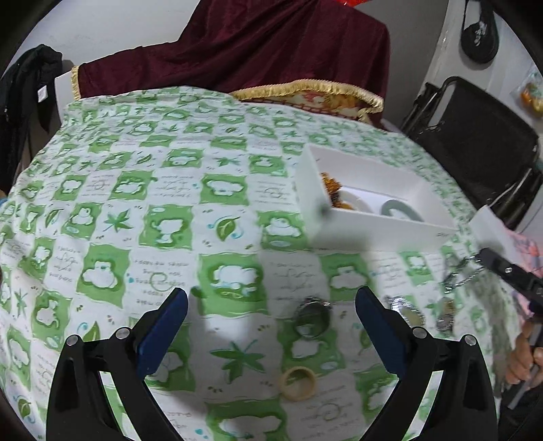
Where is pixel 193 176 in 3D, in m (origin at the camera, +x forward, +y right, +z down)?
(0.190, -0.077, -0.053)

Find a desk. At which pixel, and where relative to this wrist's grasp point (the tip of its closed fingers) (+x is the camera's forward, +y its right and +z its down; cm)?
(112, 190), offset (2.7, -15.6, -7.4)

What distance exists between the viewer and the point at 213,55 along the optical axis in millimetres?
271

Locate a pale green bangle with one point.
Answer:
[400,210]

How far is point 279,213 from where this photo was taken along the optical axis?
187 millimetres

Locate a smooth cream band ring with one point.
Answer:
(298, 383)

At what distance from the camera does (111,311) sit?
0.10 metres

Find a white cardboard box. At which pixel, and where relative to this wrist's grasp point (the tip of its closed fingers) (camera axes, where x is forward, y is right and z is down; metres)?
(360, 227), offset (0.022, 0.069, -0.037)

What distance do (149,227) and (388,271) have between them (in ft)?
0.68

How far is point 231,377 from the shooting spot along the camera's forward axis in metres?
0.10

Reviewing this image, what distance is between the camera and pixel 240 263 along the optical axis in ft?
0.47

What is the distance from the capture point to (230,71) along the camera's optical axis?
0.32 meters

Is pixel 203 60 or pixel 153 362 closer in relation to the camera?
pixel 153 362

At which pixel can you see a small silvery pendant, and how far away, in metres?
(406, 310), 0.143 metres

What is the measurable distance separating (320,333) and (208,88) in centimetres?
44.1

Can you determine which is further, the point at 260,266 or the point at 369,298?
the point at 260,266

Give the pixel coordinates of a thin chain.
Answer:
(456,272)

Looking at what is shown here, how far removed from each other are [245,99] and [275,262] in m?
0.39

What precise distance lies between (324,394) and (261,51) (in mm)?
495

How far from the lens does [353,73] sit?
0.34 m

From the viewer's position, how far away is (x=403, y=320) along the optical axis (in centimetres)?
7.1

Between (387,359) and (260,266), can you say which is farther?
(260,266)

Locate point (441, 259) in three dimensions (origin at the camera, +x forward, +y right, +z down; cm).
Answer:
(19.9, 21.5, 3.6)
